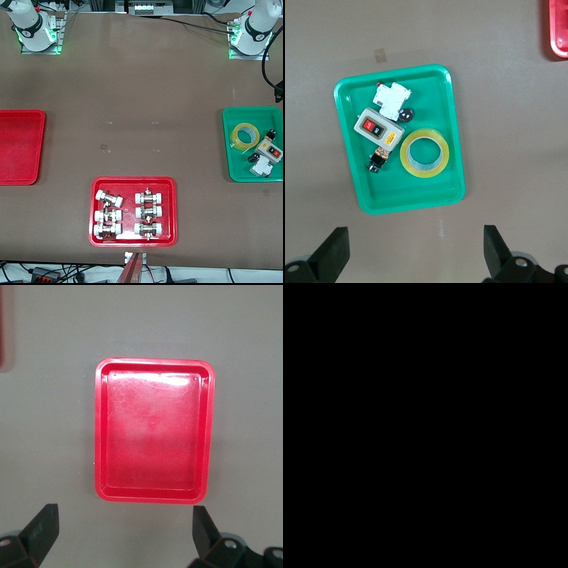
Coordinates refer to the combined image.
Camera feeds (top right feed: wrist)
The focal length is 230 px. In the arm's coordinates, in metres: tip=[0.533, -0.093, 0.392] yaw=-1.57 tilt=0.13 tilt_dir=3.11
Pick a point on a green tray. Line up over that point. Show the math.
Green tray: pixel (456, 135)
Going straight down, the gripper lands at: (427, 137)
Offset right in the picture ≈ 0.065 m
Offset up in the picture ≈ -0.001 m
Picture right, in the arm's axes = (cos(yaw), sin(yaw)) = (cos(-1.57), sin(-1.57)) = (0.001, -1.000)
Picture up, in the arm's axes = (-sin(yaw), cos(yaw)) = (1.000, 0.001)
Move = offset right · picture right + offset up · picture up = 0.065 · (0.001, -1.000) + (-0.001) · (1.000, 0.001) = (-0.001, -0.065) m
New position = tip + move = (0.533, -0.093) + (-0.001, -0.065) = (0.532, -0.158) m
Length of the move = √((-0.001)² + (-0.065)²) = 0.065 m
Lined up already (within 0.02 m)? 0.065 ≥ 0.02, so no
